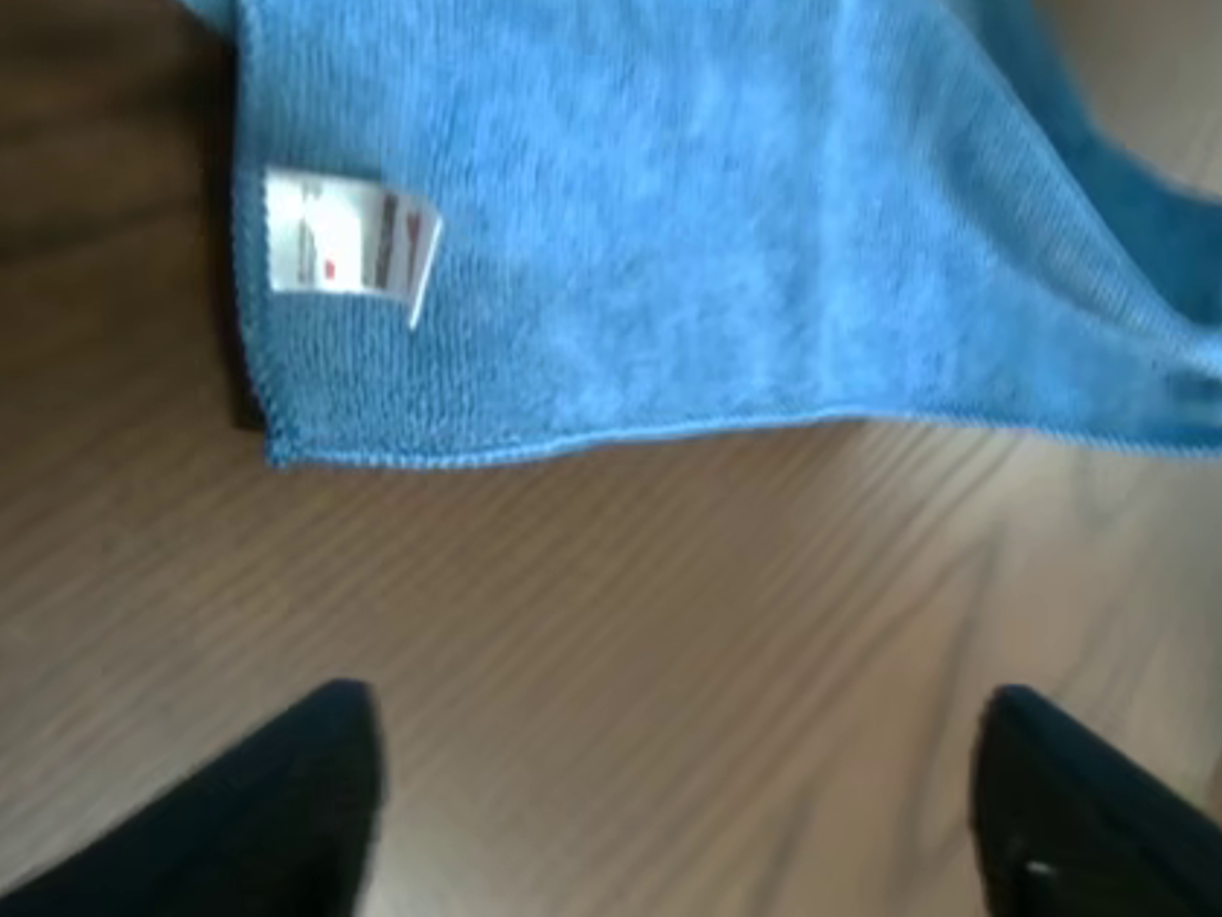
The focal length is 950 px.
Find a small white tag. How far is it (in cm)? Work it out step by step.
Location: (353, 234)
Edges: (266, 220), (431, 266)
Span in the image = √((431 − 266)² + (266 − 220)²) = 171 px
Actual span ≈ 2.9 cm
Distance = focal length × actual span ÷ span in the image = 950 × 2.9 ÷ 171 = 16.1 cm
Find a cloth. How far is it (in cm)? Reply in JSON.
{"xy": [702, 77], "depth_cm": 23.0}
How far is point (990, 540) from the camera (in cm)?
29.5
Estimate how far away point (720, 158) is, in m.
0.233
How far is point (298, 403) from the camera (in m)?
0.163
